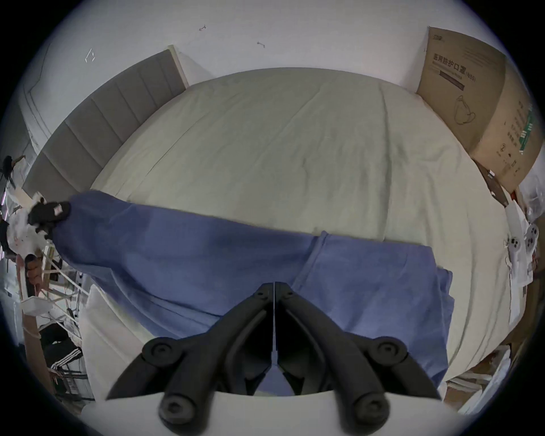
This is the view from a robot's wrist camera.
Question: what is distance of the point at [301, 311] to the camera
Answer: 2.7 inches

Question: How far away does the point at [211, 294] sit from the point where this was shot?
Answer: 6.8 inches

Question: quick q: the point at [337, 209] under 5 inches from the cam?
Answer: no

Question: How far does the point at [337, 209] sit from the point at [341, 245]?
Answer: 2.0 inches

